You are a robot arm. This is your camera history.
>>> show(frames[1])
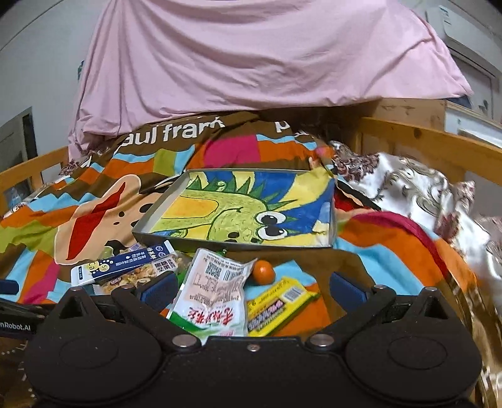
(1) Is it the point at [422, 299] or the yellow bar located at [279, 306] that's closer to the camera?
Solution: the point at [422, 299]
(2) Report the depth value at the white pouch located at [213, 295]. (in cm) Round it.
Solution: 27 centimetres
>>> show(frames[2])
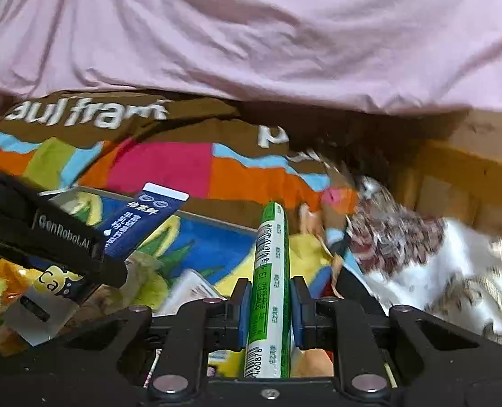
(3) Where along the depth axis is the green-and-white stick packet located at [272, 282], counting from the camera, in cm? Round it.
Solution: 14 centimetres
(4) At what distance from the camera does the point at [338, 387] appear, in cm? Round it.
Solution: 6 centimetres
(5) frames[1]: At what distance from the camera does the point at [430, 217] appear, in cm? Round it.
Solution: 26 centimetres
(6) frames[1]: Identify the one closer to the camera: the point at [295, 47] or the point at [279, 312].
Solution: the point at [279, 312]
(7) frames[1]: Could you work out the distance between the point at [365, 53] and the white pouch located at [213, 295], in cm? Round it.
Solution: 75 centimetres
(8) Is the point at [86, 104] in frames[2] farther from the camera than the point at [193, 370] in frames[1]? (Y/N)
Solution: Y
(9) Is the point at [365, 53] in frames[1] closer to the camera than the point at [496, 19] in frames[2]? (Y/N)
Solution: N
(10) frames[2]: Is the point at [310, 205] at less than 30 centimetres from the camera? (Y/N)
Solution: N
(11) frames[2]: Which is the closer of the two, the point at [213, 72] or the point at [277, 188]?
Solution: the point at [277, 188]
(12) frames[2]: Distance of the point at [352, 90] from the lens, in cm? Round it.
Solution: 50 centimetres
